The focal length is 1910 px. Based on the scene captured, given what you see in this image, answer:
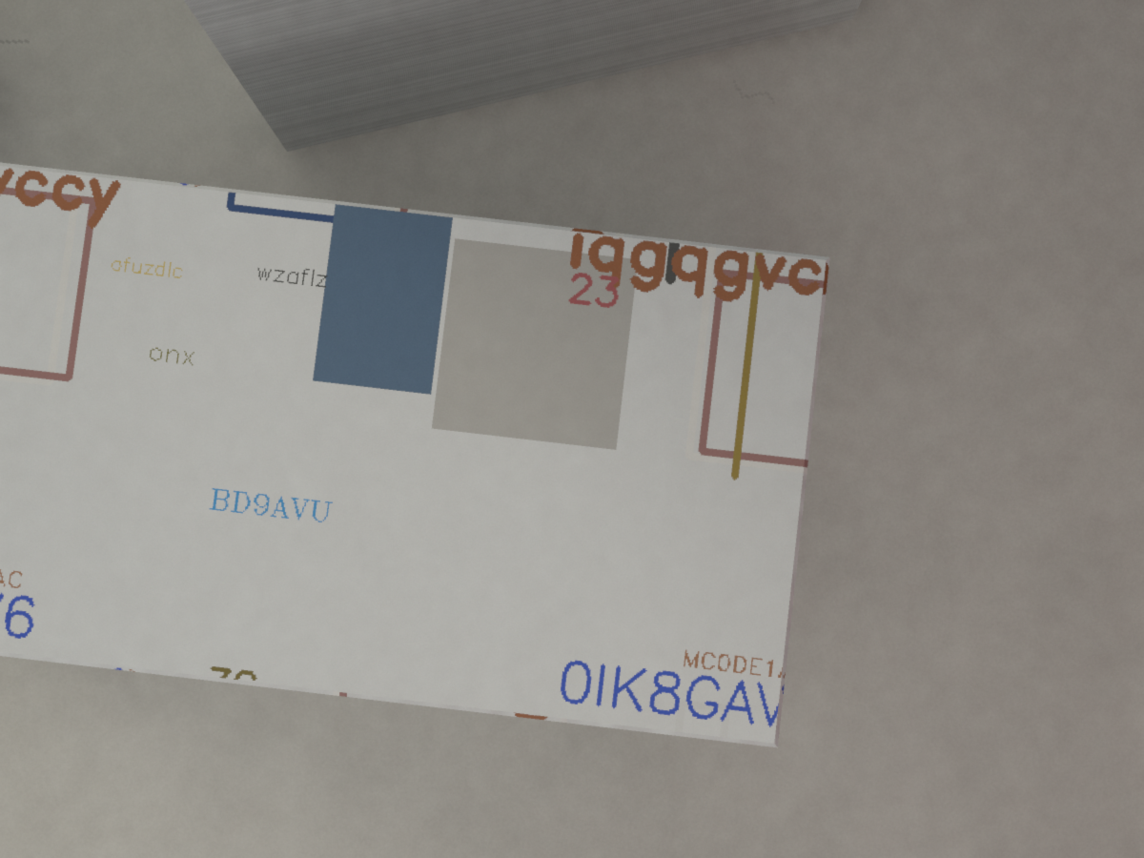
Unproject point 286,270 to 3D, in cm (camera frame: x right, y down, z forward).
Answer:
(-5.5, -3.1, 36.9)

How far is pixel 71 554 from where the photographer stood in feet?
1.198

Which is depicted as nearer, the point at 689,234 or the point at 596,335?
the point at 596,335

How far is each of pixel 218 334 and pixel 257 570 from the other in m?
0.046

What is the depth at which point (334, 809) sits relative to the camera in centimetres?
45.1

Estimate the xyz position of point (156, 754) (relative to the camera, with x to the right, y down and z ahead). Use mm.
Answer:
(-98, 77, 453)

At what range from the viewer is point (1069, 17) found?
1.529 ft

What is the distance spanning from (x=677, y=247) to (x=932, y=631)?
0.135 meters

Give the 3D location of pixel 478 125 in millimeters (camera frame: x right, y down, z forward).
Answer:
(-23, -74, 465)

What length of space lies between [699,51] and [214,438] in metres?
0.164

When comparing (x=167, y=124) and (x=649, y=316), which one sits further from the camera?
(x=167, y=124)

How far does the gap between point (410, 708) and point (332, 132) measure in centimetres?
13.8

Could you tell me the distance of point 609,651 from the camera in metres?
0.363

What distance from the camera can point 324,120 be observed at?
0.442 meters

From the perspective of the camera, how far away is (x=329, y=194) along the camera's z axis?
1.520 ft

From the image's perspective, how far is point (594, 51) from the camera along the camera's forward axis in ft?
1.435

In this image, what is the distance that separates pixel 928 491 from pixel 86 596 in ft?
0.659

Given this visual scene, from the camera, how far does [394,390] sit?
36.7 centimetres

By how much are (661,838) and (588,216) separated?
0.489 ft

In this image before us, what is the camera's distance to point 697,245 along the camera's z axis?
0.369 metres
